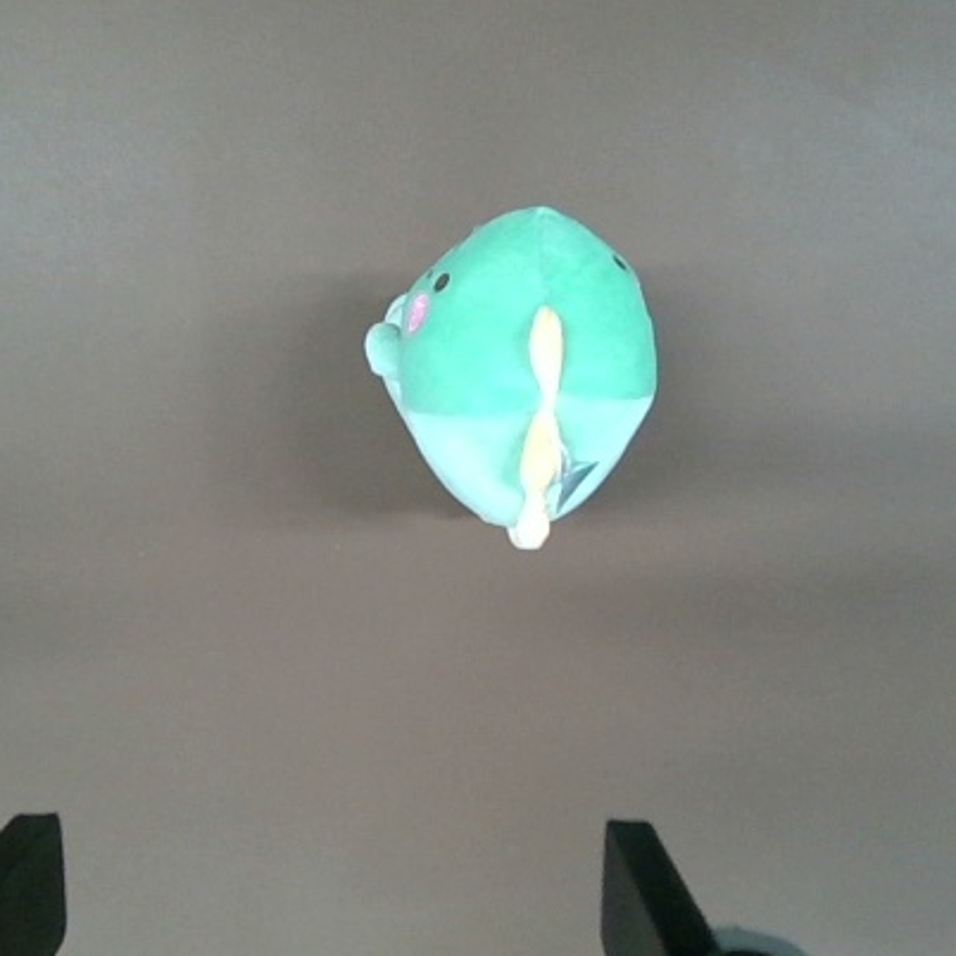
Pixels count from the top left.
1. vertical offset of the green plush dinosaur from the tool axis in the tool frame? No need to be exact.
95 millimeters up
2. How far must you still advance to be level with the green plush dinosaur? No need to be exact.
183 millimeters
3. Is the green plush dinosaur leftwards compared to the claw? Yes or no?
no
